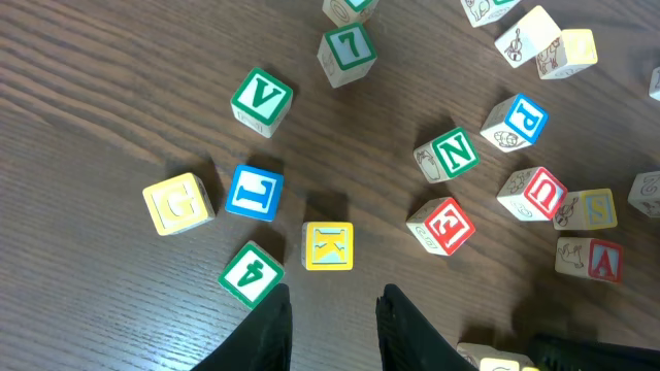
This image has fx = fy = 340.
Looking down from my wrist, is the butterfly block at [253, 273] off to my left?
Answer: Yes.
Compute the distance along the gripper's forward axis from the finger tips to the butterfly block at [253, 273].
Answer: About 88 millimeters along the axis.
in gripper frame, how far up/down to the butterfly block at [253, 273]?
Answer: It's 65 millimeters down in the gripper's frame.
